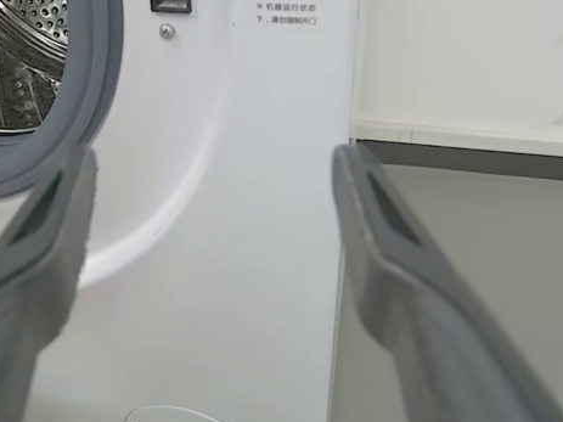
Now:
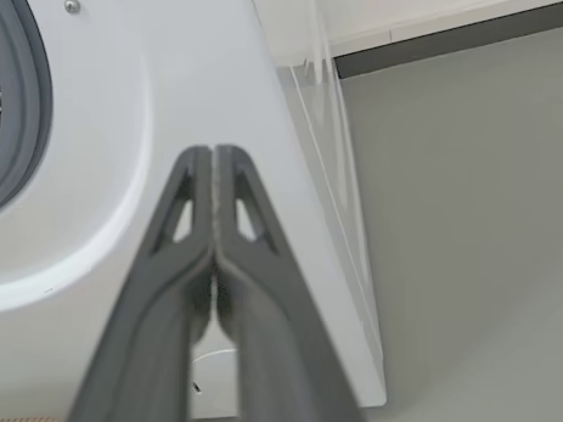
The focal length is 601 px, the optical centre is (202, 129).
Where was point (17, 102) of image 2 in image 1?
[74, 98]
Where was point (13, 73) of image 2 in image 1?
[82, 71]
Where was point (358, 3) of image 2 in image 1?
[392, 94]
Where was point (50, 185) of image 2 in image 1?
hidden
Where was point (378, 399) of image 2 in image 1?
out of view
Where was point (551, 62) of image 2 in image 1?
[557, 212]
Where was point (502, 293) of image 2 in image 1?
out of view
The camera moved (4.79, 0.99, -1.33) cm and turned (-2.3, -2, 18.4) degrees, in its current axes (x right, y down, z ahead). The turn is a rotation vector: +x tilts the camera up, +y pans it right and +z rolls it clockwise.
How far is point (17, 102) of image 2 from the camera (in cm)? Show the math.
In image 1: (74, 98)
Lens distortion: small
With the camera's turn undone = (74, 98) rotated by (2.3, 2, -18.4) degrees = (88, 113)
Disparity in x = 88 - 17 = 71 px
Pixels from centre = 88 - 202 = -114 px
Depth = (focal length · move right - pixels from centre · move ahead) / disparity = (601 · 4.79 - (-114) · (-1.33)) / 71 = (2878.79 - 151.62) / 71 = 2727.17 / 71 = 38.4 cm
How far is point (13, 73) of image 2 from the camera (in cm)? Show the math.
In image 1: (82, 71)
Lens distortion: small
With the camera's turn undone = (82, 71) rotated by (2.3, 2, -18.4) degrees = (87, 85)
Disparity in x = 87 - 13 = 74 px
Pixels from centre = 87 - 202 = -115 px
Depth = (focal length · move right - pixels from centre · move ahead) / disparity = (601 · 4.79 - (-115) · (-1.33)) / 74 = (2878.79 - 152.95) / 74 = 2725.84 / 74 = 36.8 cm
